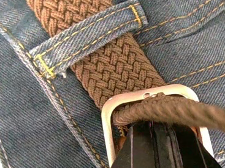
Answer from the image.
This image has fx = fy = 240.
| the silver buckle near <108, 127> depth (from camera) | 0.090 m. |
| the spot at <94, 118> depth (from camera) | 0.106 m. |
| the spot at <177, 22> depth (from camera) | 0.113 m. |
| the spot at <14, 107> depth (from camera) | 0.117 m. |
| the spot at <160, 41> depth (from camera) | 0.114 m. |
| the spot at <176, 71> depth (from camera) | 0.108 m. |
